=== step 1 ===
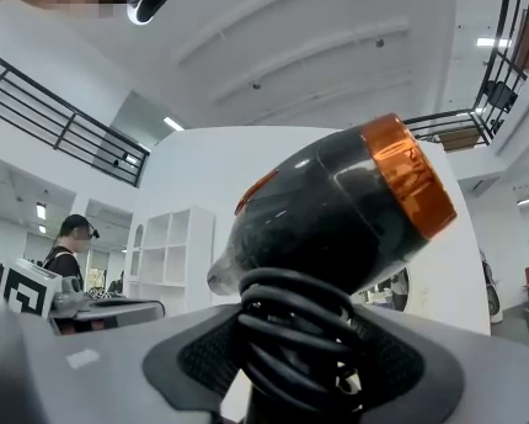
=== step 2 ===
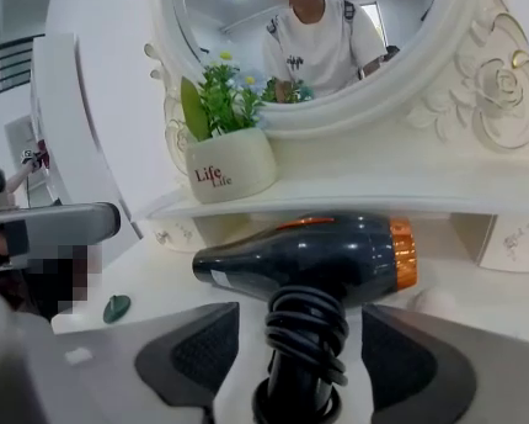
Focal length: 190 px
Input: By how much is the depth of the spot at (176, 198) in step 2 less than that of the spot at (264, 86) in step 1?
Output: 3.99 metres
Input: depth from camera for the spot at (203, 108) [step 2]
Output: roughly 0.23 metres
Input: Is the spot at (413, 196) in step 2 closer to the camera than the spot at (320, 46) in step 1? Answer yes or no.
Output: yes
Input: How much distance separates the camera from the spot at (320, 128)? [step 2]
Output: roughly 0.23 metres
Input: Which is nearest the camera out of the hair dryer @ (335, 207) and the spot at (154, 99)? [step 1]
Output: the hair dryer @ (335, 207)
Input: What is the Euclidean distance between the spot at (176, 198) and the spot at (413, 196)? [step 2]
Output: roughly 0.36 metres
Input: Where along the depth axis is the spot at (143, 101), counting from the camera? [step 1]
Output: roughly 4.08 metres
